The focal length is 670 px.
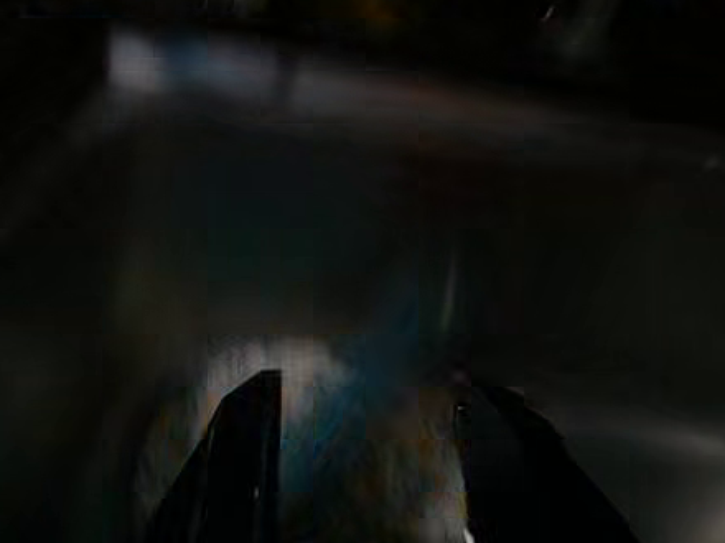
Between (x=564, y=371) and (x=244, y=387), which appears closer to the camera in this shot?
(x=244, y=387)

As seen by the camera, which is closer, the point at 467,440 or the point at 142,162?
the point at 467,440

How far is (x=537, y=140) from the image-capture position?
370 mm

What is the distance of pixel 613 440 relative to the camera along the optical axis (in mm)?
457

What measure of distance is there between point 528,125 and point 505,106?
17mm

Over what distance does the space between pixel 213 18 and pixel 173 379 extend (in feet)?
0.65

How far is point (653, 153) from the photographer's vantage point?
0.38m

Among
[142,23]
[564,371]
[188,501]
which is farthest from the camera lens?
[564,371]

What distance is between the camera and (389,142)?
36.7cm

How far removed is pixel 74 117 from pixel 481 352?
285 mm

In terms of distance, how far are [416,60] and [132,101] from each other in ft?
0.48

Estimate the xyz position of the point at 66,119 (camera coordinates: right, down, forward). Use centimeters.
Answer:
(-13.7, -7.1, 30.0)

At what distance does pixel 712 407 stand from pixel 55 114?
443 mm

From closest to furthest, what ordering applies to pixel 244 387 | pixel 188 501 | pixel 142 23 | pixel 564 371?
pixel 188 501 → pixel 244 387 → pixel 142 23 → pixel 564 371

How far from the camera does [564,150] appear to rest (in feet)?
1.22

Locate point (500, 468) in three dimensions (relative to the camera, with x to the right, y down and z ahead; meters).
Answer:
(0.019, 0.027, 0.093)

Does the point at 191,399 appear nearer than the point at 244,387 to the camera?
No

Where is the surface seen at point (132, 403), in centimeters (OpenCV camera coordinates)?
(-12.5, 7.2, 34.9)

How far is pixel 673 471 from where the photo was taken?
457mm

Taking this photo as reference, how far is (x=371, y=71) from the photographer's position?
1.168 ft

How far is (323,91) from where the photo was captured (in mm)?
353

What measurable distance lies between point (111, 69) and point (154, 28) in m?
0.04

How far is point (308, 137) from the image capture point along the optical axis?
1.181 feet
